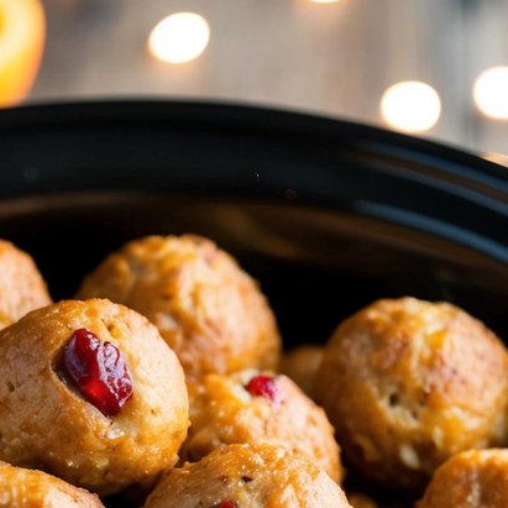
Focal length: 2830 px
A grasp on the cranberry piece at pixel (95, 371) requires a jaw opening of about 11 millimetres.
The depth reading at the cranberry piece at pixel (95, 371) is 547 millimetres.
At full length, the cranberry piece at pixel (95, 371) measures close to 17 millimetres.
